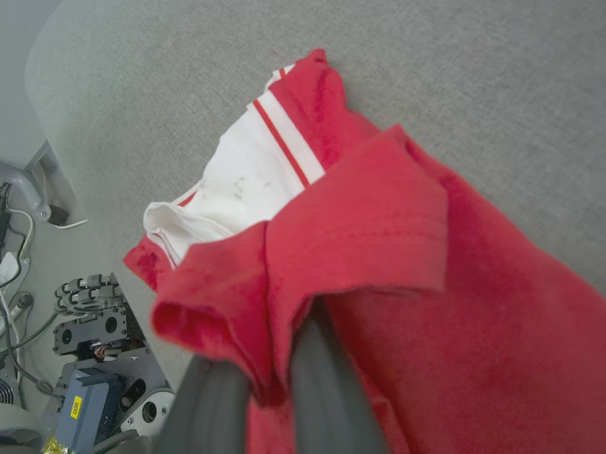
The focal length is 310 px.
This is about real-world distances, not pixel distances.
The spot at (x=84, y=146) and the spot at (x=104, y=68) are 8.4 cm apart.
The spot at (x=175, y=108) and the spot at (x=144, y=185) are 6.7 cm apart.
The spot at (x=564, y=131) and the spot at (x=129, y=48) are 34.4 cm apart.
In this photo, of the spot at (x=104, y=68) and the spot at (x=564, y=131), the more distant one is the spot at (x=104, y=68).
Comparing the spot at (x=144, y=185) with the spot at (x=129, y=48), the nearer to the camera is the spot at (x=144, y=185).
